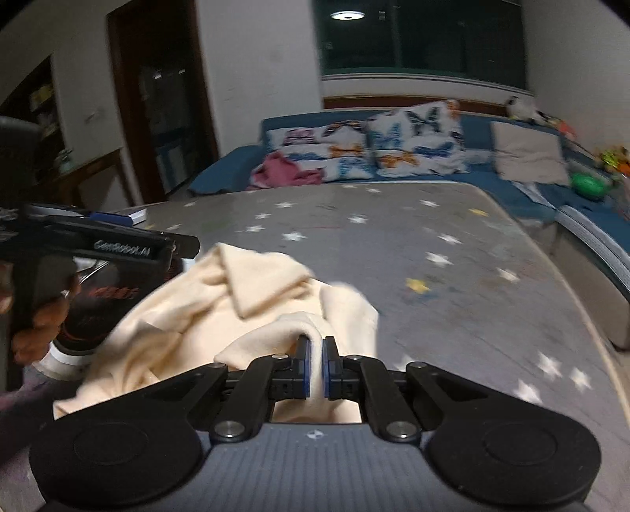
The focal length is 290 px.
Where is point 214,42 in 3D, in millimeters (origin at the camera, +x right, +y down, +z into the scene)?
(-700, -1599, 1474)

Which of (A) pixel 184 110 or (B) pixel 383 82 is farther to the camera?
(A) pixel 184 110

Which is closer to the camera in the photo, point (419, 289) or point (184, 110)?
point (419, 289)

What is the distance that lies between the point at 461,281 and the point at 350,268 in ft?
0.411

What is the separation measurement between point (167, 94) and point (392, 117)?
10.631 feet

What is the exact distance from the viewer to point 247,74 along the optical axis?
163.0 centimetres

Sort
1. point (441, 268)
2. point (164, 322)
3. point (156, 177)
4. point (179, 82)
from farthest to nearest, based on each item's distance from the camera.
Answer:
point (179, 82) → point (156, 177) → point (441, 268) → point (164, 322)

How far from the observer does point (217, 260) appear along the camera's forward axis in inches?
11.73

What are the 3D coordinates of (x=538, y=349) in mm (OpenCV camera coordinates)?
(197, 67, 196)

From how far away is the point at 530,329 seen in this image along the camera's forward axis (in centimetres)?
21.4

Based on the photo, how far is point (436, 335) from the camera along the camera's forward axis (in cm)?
23.2

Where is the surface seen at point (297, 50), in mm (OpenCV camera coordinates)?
(-119, -1475, 1531)

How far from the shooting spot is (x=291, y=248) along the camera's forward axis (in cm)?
37.7

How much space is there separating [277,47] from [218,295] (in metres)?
1.969

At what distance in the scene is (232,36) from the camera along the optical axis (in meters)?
1.454

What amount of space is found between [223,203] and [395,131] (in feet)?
4.650

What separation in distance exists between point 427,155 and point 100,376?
5.965 ft

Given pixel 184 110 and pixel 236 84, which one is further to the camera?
pixel 184 110

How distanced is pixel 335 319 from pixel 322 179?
136.6cm

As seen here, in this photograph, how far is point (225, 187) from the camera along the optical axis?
1.248 m

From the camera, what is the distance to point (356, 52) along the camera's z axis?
2.015 meters

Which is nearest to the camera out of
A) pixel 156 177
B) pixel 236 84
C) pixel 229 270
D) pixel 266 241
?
pixel 229 270

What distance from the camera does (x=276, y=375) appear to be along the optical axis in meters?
0.093
